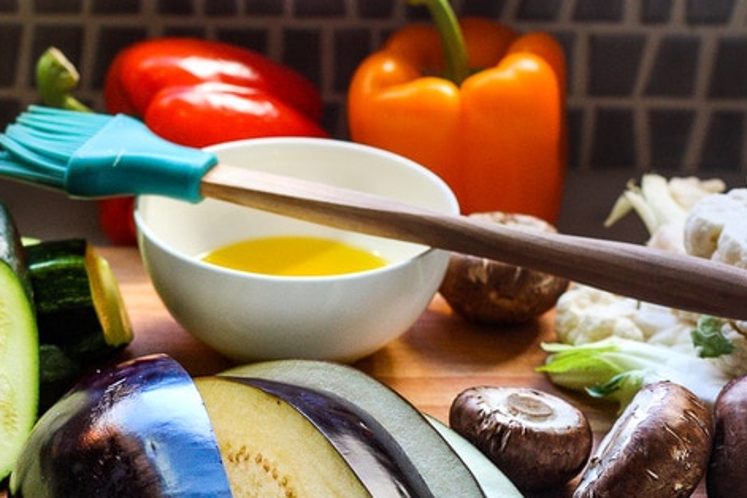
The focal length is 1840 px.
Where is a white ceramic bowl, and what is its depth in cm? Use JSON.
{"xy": [292, 300], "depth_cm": 60.8}
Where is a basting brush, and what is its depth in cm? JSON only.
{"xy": [368, 214], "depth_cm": 59.6}
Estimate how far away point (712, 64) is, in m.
0.760
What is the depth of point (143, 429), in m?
0.519
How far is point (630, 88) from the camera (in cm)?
76.8
